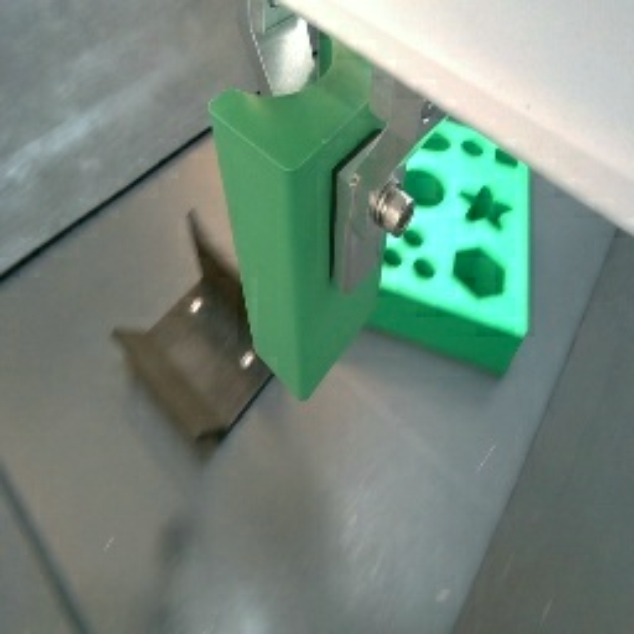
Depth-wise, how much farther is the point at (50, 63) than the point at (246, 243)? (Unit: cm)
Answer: Roughly 31.6 centimetres.
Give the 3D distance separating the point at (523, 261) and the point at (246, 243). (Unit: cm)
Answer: My estimate is 32.5 centimetres.
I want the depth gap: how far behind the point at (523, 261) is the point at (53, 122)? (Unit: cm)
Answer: Depth difference is 8.4 centimetres.
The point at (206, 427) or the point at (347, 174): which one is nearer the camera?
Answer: It looks like the point at (347, 174) is nearer.
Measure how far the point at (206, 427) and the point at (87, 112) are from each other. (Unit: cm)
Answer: It comes to 35.7 centimetres.
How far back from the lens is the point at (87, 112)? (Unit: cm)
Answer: 47.2 centimetres.
